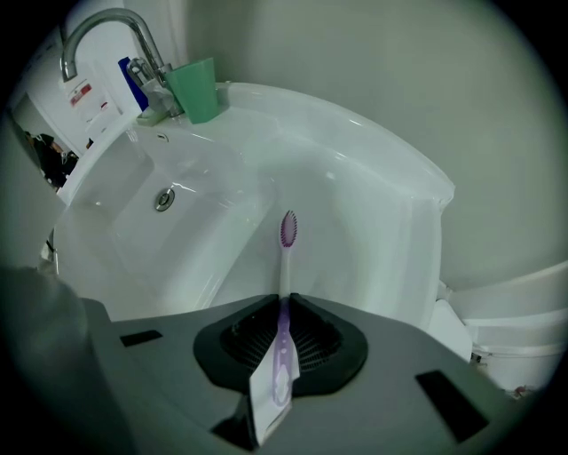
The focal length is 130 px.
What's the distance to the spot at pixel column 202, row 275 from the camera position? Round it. 22 centimeters
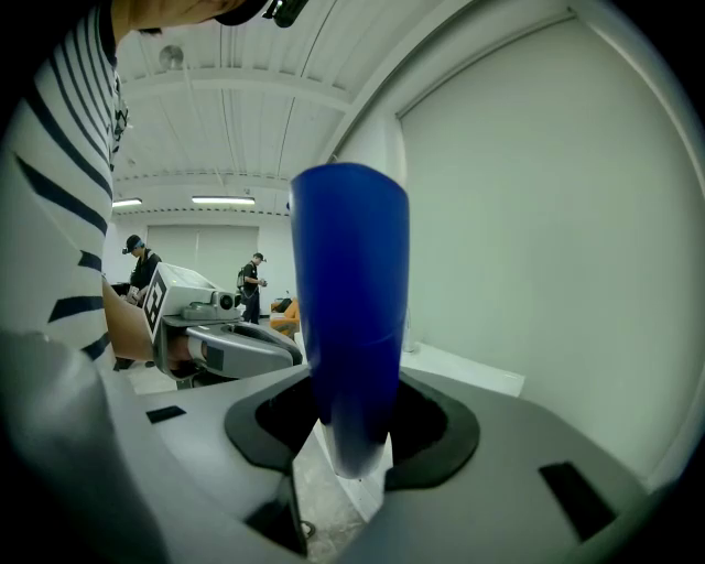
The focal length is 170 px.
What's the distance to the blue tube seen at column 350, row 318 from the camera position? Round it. 6 centimeters
